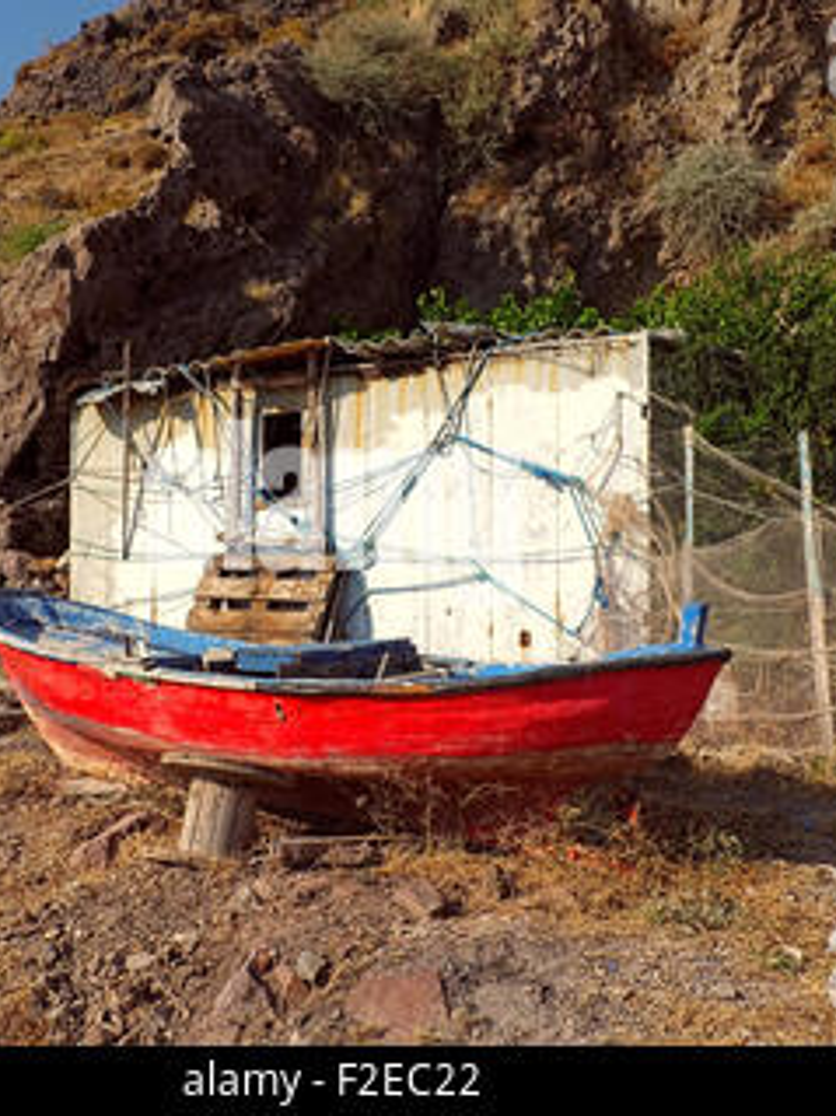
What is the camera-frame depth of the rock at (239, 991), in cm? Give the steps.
Edges: (249, 955), (249, 1019)
Physical size across the view: about 27.9 cm
Size in the image = 1019 - 955 = 64 px
Focal length: about 990 px
Depth = focal length * physical size / size in the image = 990 * 27.9 / 64 = 431.6 cm
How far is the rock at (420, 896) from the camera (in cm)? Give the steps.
Edges: (398, 884), (446, 915)
Physical size across the view: about 30.0 cm
Size in the image = sqrt((446 - 398)^2 + (915 - 884)^2) = 57 px
Depth = focal length * physical size / size in the image = 990 * 30.0 / 57 = 521.1 cm
